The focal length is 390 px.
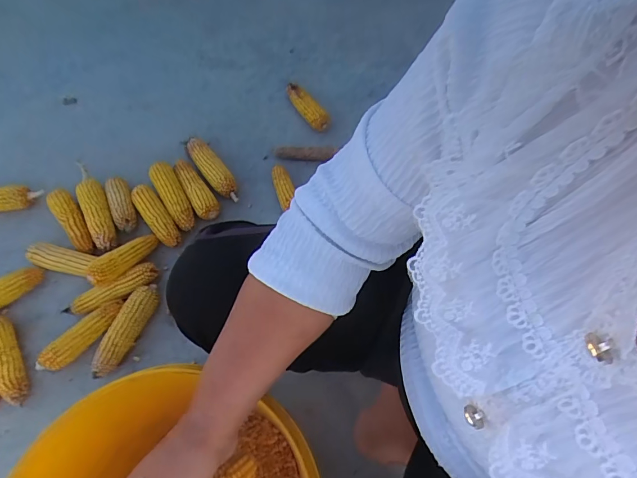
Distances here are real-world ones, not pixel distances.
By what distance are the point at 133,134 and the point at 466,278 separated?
941 mm

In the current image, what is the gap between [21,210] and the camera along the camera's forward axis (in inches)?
33.89

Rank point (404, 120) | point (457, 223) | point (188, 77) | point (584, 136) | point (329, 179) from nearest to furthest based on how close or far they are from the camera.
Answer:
1. point (584, 136)
2. point (457, 223)
3. point (404, 120)
4. point (329, 179)
5. point (188, 77)

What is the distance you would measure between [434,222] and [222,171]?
26.58 inches

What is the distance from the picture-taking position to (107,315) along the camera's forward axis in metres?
0.73

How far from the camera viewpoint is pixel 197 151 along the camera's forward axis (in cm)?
86.8

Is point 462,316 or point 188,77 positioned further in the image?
point 188,77

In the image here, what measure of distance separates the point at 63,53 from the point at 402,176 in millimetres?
1158

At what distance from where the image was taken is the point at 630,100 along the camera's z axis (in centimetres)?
15.8

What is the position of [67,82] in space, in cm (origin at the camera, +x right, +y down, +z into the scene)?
(-64.8, -40.4, 101.8)

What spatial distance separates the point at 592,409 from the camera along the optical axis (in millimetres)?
192

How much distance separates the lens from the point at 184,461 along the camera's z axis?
0.30 m

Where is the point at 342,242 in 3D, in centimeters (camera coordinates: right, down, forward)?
(2.0, 0.2, 32.6)

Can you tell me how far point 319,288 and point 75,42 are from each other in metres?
1.13

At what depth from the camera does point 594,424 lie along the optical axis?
189mm

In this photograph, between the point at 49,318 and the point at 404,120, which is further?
the point at 49,318

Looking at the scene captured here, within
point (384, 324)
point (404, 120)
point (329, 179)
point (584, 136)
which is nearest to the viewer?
point (584, 136)

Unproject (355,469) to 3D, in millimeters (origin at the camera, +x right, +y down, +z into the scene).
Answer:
(62, 391, 670)

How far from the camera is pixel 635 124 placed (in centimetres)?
16.8

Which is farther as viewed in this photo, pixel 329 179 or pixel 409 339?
pixel 409 339

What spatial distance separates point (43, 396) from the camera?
70.8 centimetres

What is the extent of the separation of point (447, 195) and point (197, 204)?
67.7 cm

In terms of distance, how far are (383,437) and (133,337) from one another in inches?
18.63
